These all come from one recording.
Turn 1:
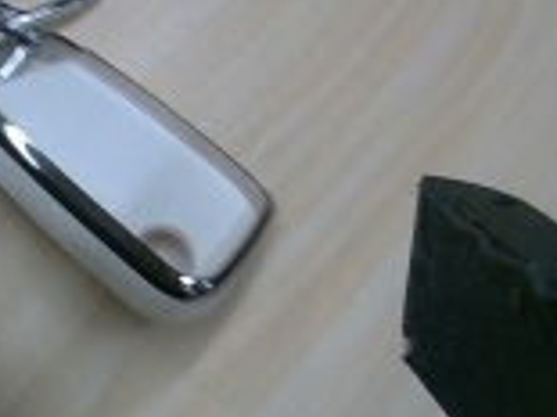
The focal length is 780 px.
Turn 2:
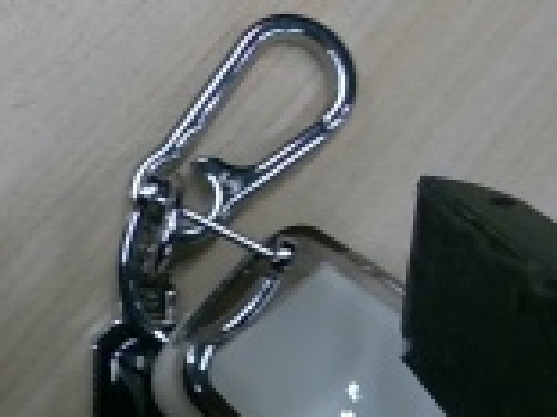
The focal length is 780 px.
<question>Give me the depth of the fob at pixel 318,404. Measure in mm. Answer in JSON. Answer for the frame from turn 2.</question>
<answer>{"estimate_mm": 109}</answer>
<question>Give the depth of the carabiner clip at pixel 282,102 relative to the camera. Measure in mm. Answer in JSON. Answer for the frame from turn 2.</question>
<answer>{"estimate_mm": 132}</answer>
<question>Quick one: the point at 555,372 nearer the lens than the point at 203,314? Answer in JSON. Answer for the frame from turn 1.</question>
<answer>{"estimate": true}</answer>
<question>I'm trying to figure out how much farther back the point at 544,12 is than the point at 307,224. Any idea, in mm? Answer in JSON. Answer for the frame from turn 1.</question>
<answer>{"estimate_mm": 51}</answer>
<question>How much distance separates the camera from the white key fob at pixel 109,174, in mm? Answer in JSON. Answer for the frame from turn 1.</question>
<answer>{"estimate_mm": 150}</answer>
